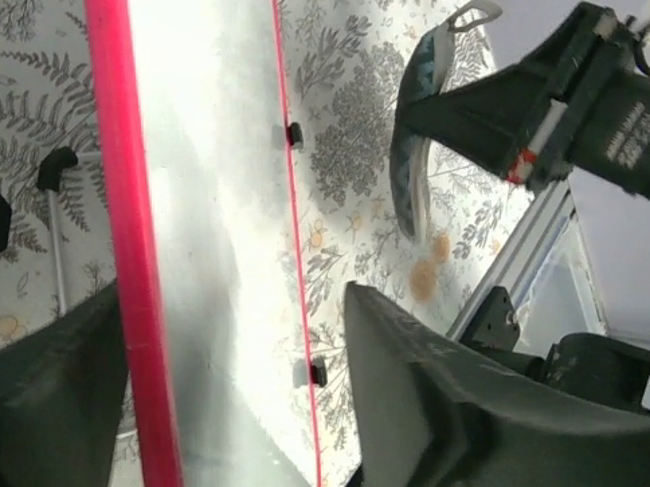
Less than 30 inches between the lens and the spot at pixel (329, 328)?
Yes.
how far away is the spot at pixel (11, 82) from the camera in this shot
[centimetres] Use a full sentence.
The spot at pixel (11, 82) lies at roughly 26.0 centimetres from the camera.
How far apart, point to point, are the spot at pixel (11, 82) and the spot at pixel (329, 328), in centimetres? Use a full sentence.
The estimated distance from the spot at pixel (329, 328) to the spot at pixel (11, 82) is 27.3 centimetres.
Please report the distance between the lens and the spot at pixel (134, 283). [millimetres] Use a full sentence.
The distance from the camera to the spot at pixel (134, 283) is 92 millimetres.
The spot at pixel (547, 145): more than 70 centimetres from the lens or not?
No.
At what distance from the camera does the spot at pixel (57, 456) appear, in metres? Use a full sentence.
From where the picture was taken, the spot at pixel (57, 456) is about 0.082 metres away.
